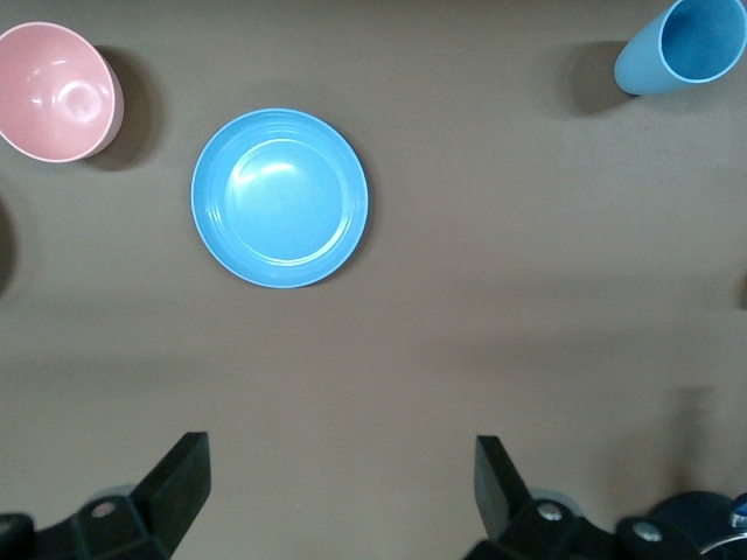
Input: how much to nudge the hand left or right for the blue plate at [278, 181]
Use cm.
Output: left: 9.9 cm
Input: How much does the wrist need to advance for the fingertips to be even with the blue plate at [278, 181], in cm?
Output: 37.6 cm
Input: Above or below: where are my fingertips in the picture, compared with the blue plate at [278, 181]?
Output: below
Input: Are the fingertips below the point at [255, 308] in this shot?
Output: yes
